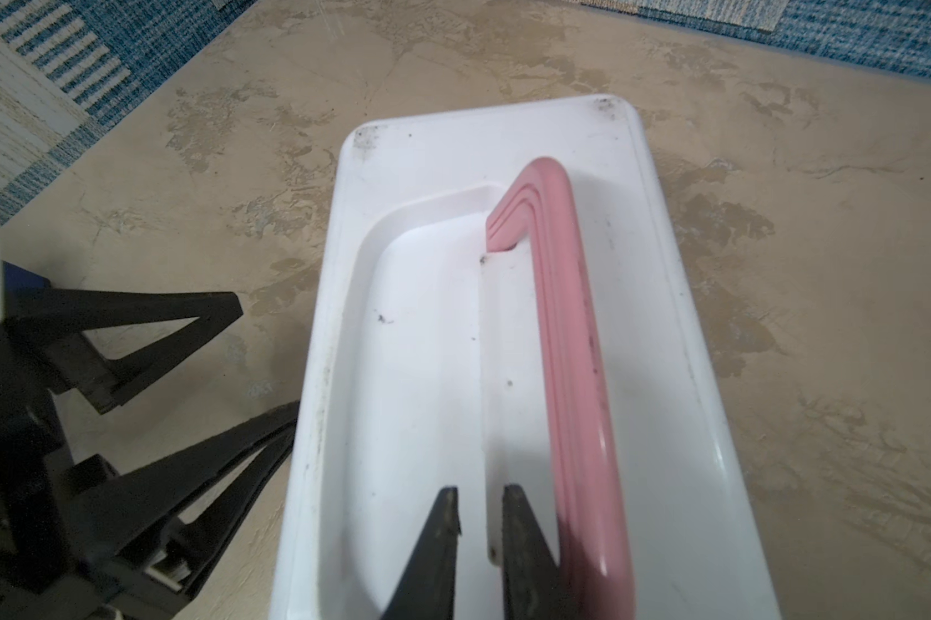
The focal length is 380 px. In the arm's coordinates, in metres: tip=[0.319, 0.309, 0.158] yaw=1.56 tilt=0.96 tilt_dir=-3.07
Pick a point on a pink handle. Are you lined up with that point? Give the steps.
Pink handle: at (566, 346)
Spot straight below the gripper: (486, 513)
Error right in the picture: about 0.024 m
Error up in the picture: about 0.031 m
Picture right, in the arm's axes = (cos(yaw), sin(yaw)) = (cos(1.56), sin(1.56)) = (0.011, 1.000)
Picture up, in the arm's axes = (-sin(yaw), cos(yaw)) = (-1.000, 0.011)
Move = error right * picture right + error up * picture up = 0.024 * (0.011, 1.000) + 0.031 * (-1.000, 0.011) = (-0.031, 0.024) m
New position = tip + move = (0.319, 0.309) + (-0.031, 0.024) = (0.288, 0.333) m
Distance to move = sqrt((-0.031)^2 + 0.024^2) = 0.039 m
Lined up (within 0.02 m)? 0.039 >= 0.02, so no
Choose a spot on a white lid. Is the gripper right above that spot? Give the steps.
White lid: at (415, 318)
Spot straight below the gripper: (486, 513)
Error right in the picture: about -0.026 m
Error up in the picture: about 0.062 m
Picture right, in the arm's axes = (cos(yaw), sin(yaw)) = (cos(1.56), sin(1.56)) = (0.011, 1.000)
Picture up, in the arm's axes = (-sin(yaw), cos(yaw)) = (-1.000, 0.011)
Move = error right * picture right + error up * picture up = -0.026 * (0.011, 1.000) + 0.062 * (-1.000, 0.011) = (-0.062, -0.025) m
New position = tip + move = (0.319, 0.309) + (-0.062, -0.025) = (0.257, 0.284) m
Distance to move = sqrt((-0.062)^2 + (-0.025)^2) = 0.067 m
Lined up (within 0.02 m)? 0.067 >= 0.02, so no
